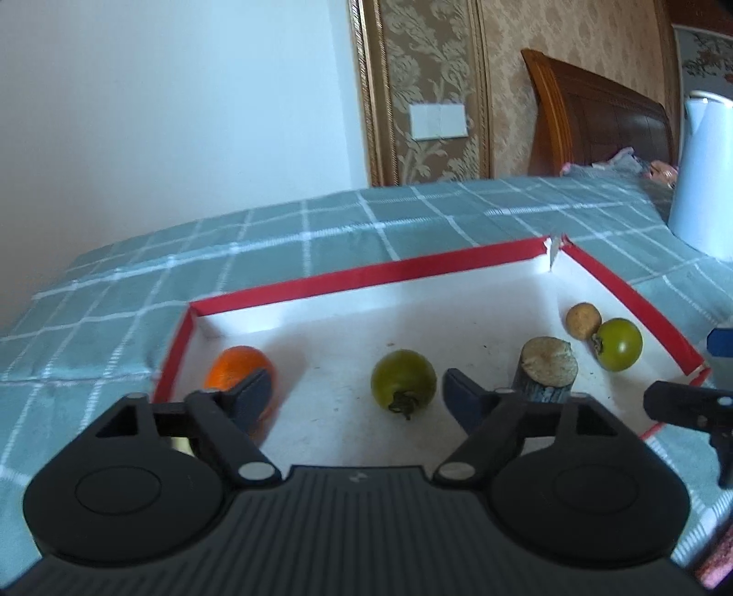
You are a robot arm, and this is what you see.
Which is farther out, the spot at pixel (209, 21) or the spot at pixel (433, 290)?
the spot at pixel (209, 21)
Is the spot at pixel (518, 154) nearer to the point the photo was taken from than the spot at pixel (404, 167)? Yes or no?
no
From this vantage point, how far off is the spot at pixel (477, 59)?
roughly 734 mm
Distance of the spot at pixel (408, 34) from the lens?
roughly 635 mm
